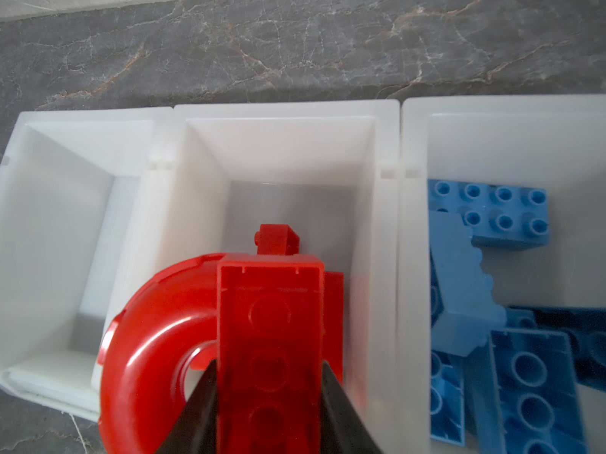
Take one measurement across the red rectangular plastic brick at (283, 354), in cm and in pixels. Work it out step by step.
Real span ≈ 2.8 cm
Opposite edges: (218, 354), (321, 354)
Apparent span = 321 - 218 = 103 px
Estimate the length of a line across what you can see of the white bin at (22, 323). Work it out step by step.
Real span ≈ 18.3 cm
Opposite edges: (12, 394), (81, 111)
Apparent span = √((81 - 12)² + (394 - 111)²) = 291 px
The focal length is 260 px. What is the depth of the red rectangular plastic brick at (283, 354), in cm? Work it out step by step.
Depth = focal length · real span / apparent span = 260 · 2.8 / 103 = 7.1 cm
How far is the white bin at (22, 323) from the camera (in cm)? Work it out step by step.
Depth = focal length · real span / apparent span = 260 · 18.3 / 291 = 16.4 cm
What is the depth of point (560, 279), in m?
0.152
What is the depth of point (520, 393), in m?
0.115
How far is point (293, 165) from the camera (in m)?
0.172
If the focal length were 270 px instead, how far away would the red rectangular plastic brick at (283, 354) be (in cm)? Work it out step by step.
Depth = focal length · real span / apparent span = 270 · 2.8 / 103 = 7.3 cm
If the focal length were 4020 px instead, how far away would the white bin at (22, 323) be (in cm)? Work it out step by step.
Depth = focal length · real span / apparent span = 4020 · 18.3 / 291 = 252.8 cm
